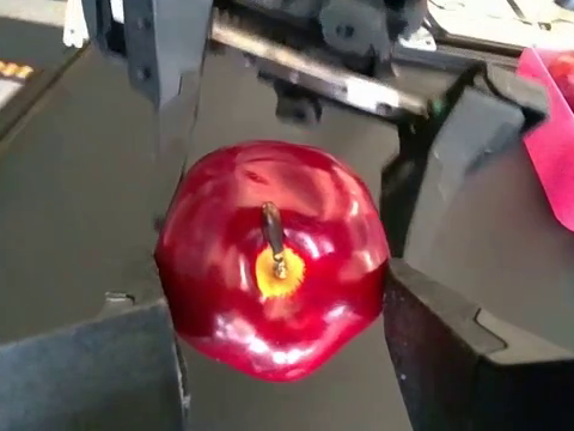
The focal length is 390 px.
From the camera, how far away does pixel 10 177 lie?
0.314 meters

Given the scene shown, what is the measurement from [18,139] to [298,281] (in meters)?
0.362

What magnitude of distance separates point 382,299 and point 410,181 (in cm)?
6.9

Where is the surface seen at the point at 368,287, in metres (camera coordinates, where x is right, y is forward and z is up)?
(0.021, 0.099, -0.018)

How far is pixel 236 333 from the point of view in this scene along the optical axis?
93 millimetres

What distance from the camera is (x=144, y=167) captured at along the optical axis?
0.344m

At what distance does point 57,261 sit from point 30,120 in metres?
0.173

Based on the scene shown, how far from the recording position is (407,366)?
0.304 ft

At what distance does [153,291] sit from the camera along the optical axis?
0.260ft

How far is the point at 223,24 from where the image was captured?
0.476ft

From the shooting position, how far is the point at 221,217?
0.306 ft

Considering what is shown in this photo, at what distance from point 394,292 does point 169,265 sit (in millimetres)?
57

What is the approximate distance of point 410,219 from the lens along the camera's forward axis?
146mm

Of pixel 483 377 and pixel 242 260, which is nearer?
pixel 483 377

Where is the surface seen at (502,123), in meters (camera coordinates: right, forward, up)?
(0.081, 0.148, 0.034)

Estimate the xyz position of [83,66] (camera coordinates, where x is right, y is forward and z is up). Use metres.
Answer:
(-0.230, 0.427, 0.168)

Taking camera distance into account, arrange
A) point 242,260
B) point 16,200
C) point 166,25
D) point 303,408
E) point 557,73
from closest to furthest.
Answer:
point 242,260 → point 166,25 → point 303,408 → point 16,200 → point 557,73

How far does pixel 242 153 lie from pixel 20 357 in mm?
72

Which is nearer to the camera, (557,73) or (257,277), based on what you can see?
(257,277)

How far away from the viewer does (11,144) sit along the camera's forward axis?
339 millimetres

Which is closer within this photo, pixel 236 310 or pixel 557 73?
pixel 236 310

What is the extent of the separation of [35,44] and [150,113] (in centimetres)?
19.2

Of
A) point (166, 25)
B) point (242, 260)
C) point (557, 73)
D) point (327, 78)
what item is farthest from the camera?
point (557, 73)
